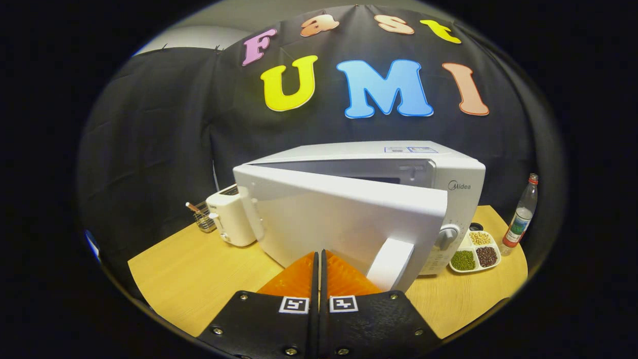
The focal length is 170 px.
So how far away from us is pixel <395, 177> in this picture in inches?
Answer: approximately 6.7 in
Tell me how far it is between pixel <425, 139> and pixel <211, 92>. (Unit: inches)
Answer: approximately 47.4 in
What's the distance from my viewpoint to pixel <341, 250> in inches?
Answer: approximately 5.5 in
